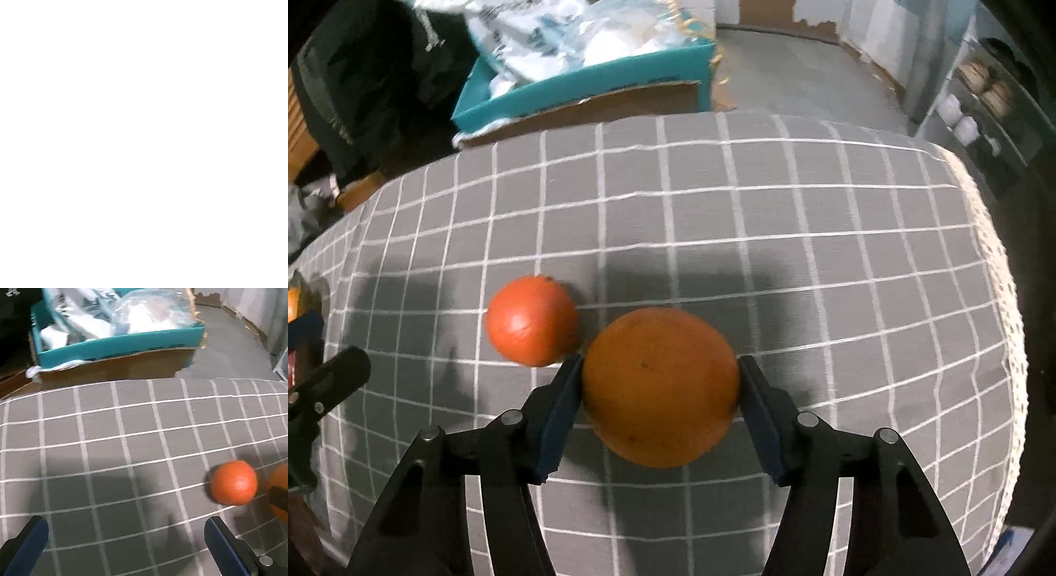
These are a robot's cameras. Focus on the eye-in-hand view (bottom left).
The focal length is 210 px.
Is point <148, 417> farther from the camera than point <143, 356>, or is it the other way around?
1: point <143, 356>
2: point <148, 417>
1
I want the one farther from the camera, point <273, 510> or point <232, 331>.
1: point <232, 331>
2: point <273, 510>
1
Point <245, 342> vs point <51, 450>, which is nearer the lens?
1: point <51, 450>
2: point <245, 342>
1
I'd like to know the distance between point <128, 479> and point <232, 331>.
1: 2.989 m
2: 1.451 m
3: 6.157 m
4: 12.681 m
2
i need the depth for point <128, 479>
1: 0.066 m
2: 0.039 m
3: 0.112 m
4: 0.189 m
4
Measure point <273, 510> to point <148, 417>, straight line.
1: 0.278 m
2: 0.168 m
2
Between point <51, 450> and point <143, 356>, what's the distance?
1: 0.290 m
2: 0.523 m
1
